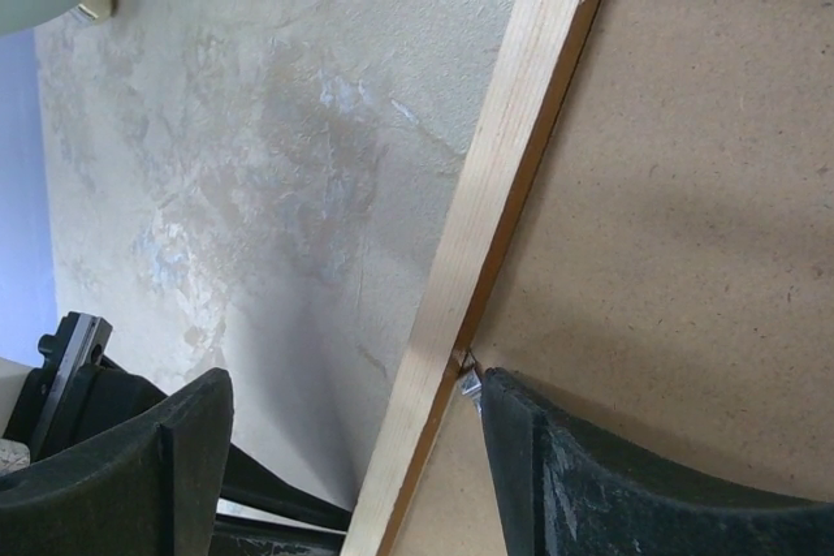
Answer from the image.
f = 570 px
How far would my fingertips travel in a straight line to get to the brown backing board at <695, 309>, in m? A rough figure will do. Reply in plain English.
The gap from the gripper tips to the brown backing board at <695, 309> is around 0.08 metres.
